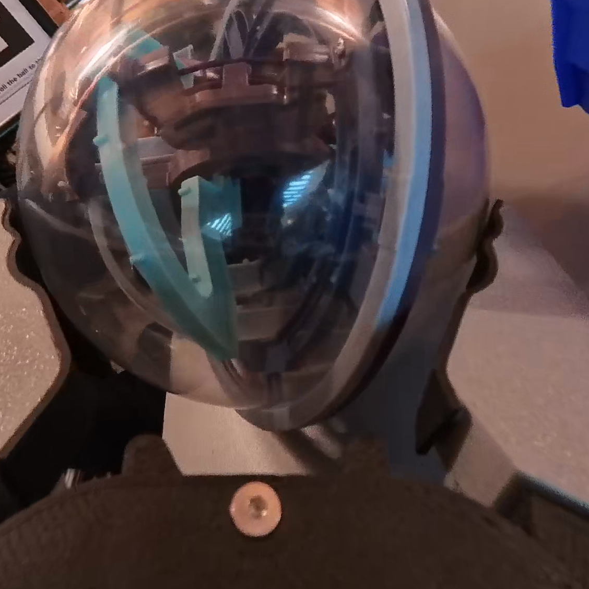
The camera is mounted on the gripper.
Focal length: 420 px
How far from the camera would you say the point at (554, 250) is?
Its depth is about 17.7 centimeters.
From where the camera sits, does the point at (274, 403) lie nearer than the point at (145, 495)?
No
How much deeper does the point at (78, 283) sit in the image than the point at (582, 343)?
2.4 centimeters farther.
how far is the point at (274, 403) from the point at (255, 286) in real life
Approximately 3.2 centimeters.
